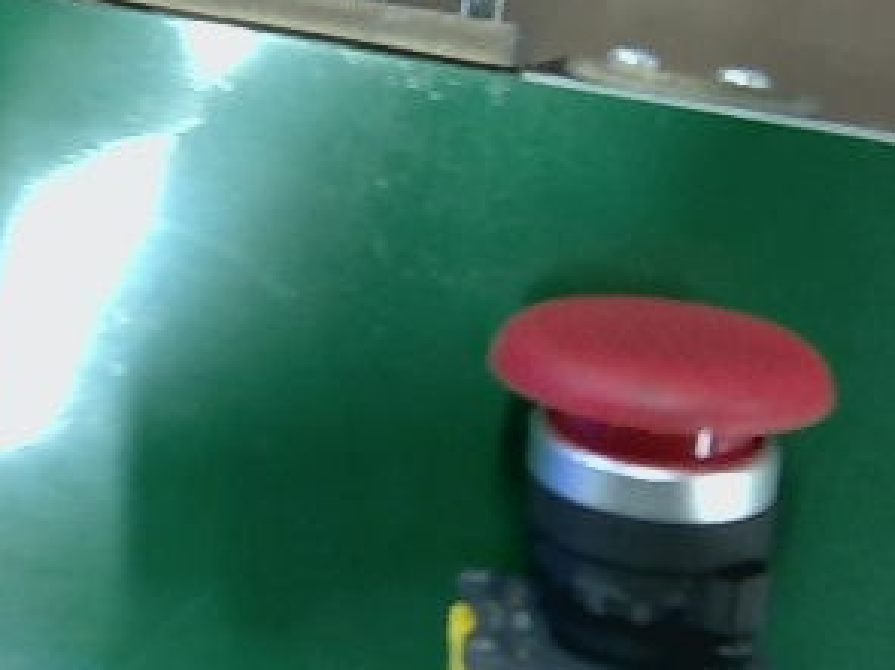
Along whichever side is longest, how long is the red-capped button at <665, 368>? Answer: It comes to about 4 cm.
